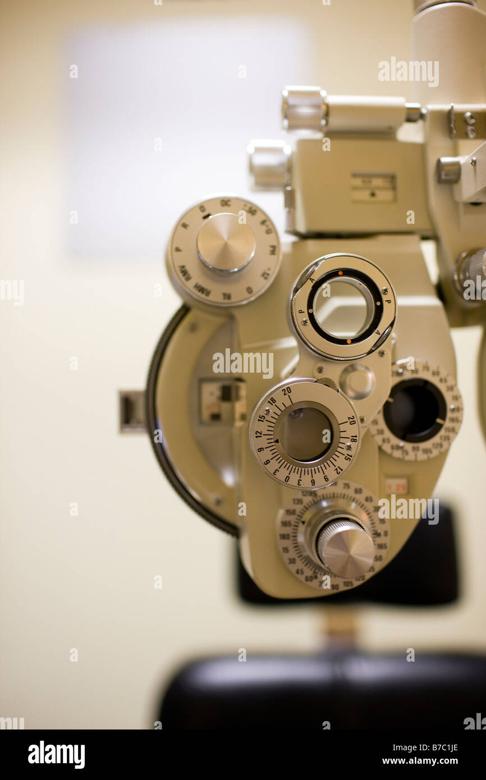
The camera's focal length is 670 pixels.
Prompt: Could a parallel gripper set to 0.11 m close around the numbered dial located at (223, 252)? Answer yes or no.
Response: yes

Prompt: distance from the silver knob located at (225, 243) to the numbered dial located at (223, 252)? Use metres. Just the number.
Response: 0.004

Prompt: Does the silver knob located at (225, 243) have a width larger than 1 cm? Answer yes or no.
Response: yes

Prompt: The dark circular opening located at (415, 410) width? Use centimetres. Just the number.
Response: 2.8

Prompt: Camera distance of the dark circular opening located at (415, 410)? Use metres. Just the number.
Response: 0.293

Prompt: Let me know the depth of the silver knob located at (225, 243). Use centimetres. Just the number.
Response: 28.2

